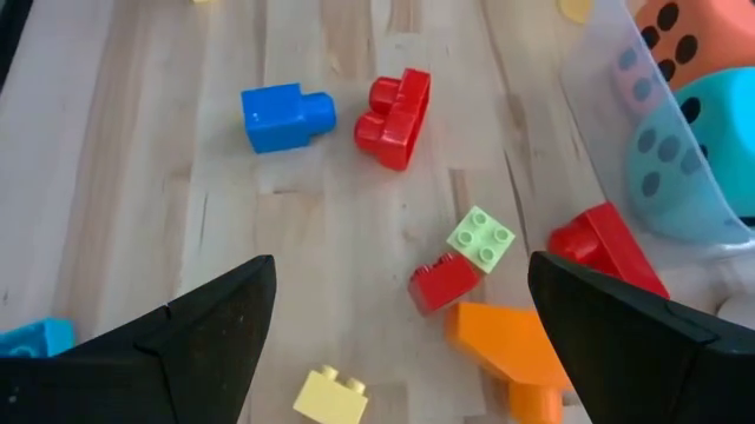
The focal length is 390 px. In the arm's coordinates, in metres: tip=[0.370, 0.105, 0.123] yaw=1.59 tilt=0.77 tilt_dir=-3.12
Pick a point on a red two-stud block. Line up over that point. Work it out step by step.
Red two-stud block: at (441, 282)
Spot straight below the gripper: (396, 328)
Error right in the image ≈ 0.023 m
Error up in the image ≈ 0.021 m
Image right, in the arm's axes = (cos(yaw), sin(yaw)) = (cos(1.59), sin(1.59)) = (-0.019, 1.000)
Image up, in the arm's axes = (-sin(yaw), cos(yaw)) = (-1.000, -0.019)
Move = error right * image right + error up * image up = 0.023 * (-0.019, 1.000) + 0.021 * (-1.000, -0.019) = (-0.021, 0.023) m
Goal = tip + move = (0.370, 0.105) + (-0.021, 0.023) = (0.349, 0.128) m
Distance to move = sqrt((-0.021)^2 + 0.023^2) = 0.031 m
Lined up to begin with (within 0.02 m)? 0.031 >= 0.02, so no
